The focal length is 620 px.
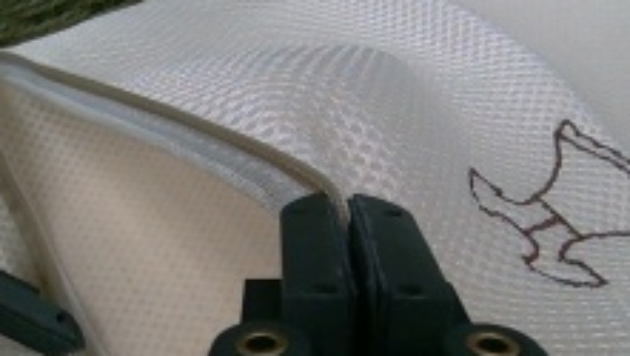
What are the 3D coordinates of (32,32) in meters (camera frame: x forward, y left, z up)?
(0.265, 0.122, 0.062)

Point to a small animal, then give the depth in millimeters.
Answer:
(577,217), 246 millimeters

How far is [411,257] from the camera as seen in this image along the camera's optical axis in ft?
0.297

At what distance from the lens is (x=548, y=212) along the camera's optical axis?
245 mm

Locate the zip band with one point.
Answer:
(141,121)

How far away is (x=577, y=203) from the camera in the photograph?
0.250 meters

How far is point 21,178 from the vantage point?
22.0 centimetres

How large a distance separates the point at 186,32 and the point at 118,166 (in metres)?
0.080

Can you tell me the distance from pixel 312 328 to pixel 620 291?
7.14 inches

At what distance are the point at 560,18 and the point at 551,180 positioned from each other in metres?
0.105

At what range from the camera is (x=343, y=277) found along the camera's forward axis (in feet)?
0.285

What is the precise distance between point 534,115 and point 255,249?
13.3 cm

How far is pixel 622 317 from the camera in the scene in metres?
0.216

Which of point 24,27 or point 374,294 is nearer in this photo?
point 374,294

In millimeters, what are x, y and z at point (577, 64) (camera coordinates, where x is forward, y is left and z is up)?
(299, -122, 53)

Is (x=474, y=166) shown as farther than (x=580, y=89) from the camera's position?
No

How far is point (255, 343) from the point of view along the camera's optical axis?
75 millimetres

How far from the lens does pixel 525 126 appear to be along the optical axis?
265 millimetres

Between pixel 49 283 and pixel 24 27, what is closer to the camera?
pixel 49 283
